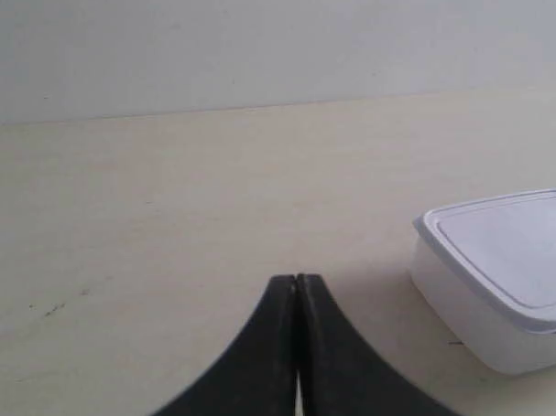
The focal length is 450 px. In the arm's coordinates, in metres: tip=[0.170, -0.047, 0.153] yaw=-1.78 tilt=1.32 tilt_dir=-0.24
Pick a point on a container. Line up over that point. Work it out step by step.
Container: pixel (513, 272)
Where the gripper would land: below the image
Gap right in the image ≈ 0.176 m
Gap up in the image ≈ 0.155 m
Image right, in the arm's axes = (cos(yaw), sin(yaw)) = (cos(-1.78), sin(-1.78)) = (-0.208, -0.978)
Image up, in the arm's axes = (-sin(yaw), cos(yaw)) = (0.978, -0.208)
Move = gap right × image right + gap up × image up = 0.176 × (-0.208, -0.978) + 0.155 × (0.978, -0.208) = (0.115, -0.204) m
Goal = tip + move = (0.170, -0.047) + (0.115, -0.204) = (0.285, -0.251) m
Distance to move = √(0.115² + (-0.204)²) = 0.234 m
Lined up to begin with (within 0.02 m)? 0.234 ≥ 0.02, so no
